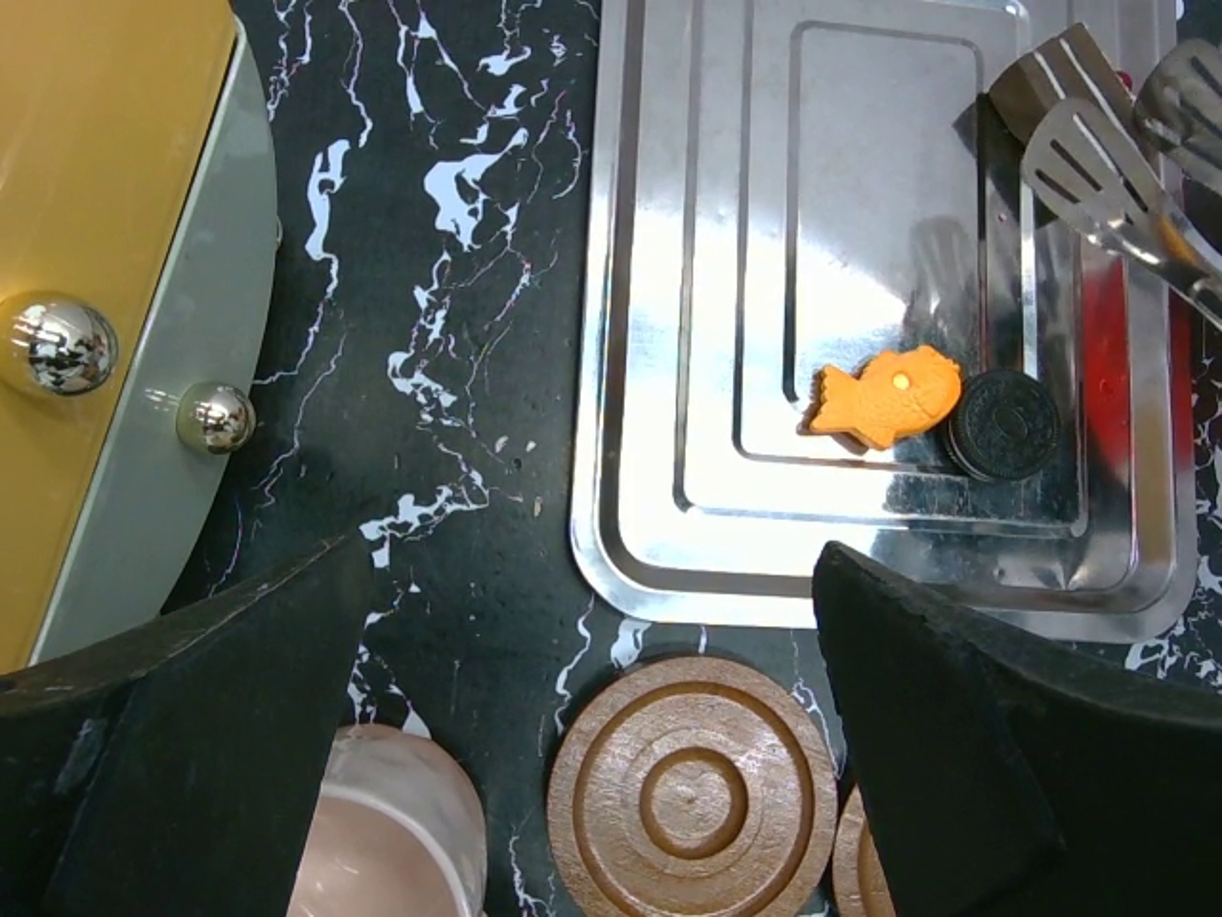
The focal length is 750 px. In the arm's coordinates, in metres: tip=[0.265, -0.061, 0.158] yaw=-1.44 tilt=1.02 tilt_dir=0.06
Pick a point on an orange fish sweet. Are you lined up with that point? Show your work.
Orange fish sweet: pixel (905, 392)
Spot straight below the gripper: (557, 566)
Gap right in the picture ≈ 0.135 m
Gap up in the picture ≈ 0.068 m
Picture right, in the arm's axes = (cos(yaw), sin(yaw)) = (cos(-1.44), sin(-1.44)) = (0.130, -0.991)
Picture up, in the arm's axes = (-sin(yaw), cos(yaw)) = (0.991, 0.130)
Move = gap right * picture right + gap up * picture up = 0.135 * (0.130, -0.991) + 0.068 * (0.991, 0.130) = (0.085, -0.125) m
Target = tip + move = (0.265, -0.061) + (0.085, -0.125) = (0.350, -0.186) m
Length of the move = sqrt(0.085^2 + (-0.125)^2) = 0.151 m
Lined up (within 0.02 m)? 0.151 >= 0.02, so no
